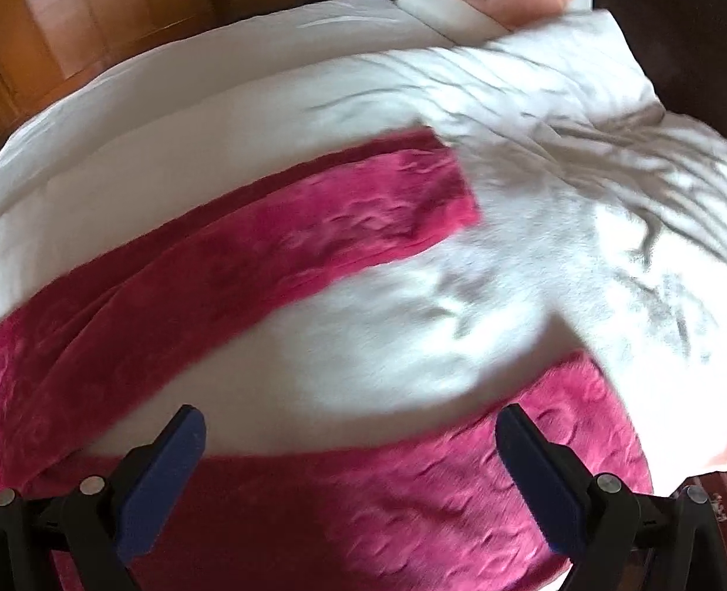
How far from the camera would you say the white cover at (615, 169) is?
35.3 cm.
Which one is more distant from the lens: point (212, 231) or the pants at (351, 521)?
Point (212, 231).
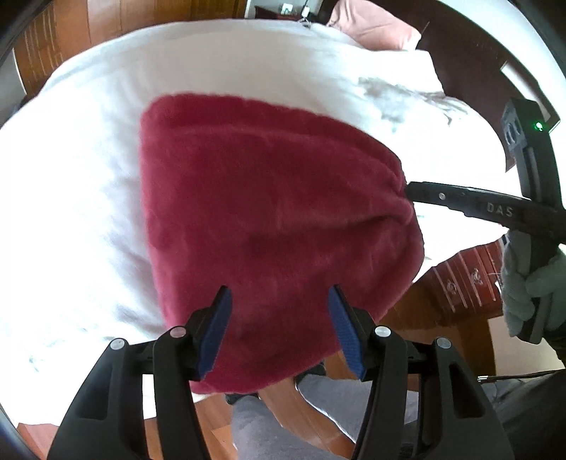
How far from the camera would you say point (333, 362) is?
69.4 cm.
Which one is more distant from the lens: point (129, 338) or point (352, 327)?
Point (129, 338).
